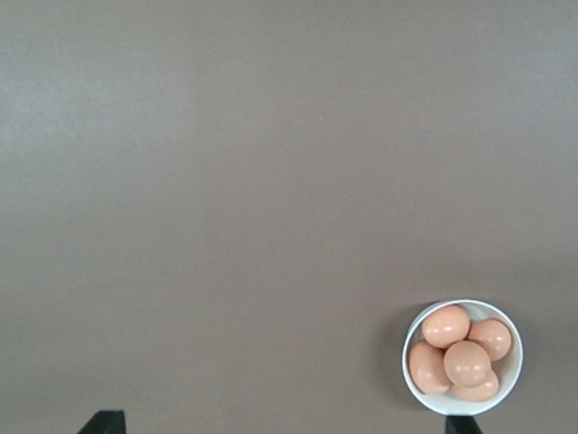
Input: How much jaw opening does the brown egg at [445, 327] require?
Output: 4 centimeters
